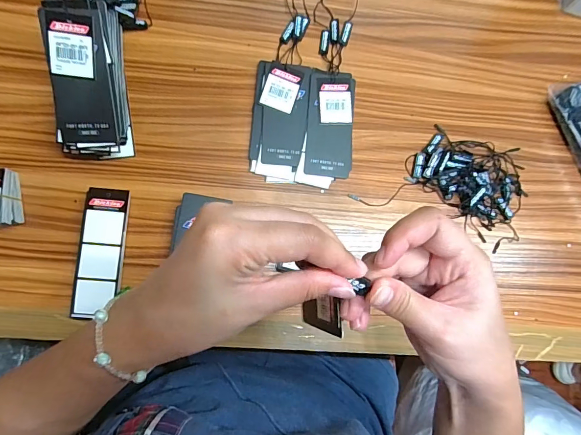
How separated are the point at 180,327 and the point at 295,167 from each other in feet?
0.820

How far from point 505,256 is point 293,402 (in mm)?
280

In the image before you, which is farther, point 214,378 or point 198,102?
point 198,102

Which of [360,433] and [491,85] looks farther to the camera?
[491,85]

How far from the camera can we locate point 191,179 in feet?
1.251

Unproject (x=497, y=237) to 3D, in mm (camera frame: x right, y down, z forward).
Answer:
(229, 24, 413)

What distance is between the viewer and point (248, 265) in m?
0.162

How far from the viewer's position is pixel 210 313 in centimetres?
17.3

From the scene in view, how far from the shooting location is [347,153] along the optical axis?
403mm

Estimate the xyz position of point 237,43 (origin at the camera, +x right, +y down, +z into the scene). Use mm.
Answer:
(-58, -188, 413)

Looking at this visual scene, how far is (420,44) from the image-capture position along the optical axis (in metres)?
0.444

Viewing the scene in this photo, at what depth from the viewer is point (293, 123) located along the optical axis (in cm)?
39.6

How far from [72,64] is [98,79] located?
23 mm

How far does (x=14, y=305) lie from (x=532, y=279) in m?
0.538

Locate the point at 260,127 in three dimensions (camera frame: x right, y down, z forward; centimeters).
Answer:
(-3.2, -9.4, 39.4)

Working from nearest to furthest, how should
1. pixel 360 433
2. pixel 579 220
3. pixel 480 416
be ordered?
pixel 480 416
pixel 360 433
pixel 579 220

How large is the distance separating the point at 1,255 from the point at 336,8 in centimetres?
43.7

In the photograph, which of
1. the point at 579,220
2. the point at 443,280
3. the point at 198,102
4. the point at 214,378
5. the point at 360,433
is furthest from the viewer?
the point at 579,220

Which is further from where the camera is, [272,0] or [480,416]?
[272,0]

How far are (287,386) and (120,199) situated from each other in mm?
247

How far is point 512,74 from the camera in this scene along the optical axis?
0.452 meters

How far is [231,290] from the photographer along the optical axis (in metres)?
0.170

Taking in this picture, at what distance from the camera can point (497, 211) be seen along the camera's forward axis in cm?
41.4
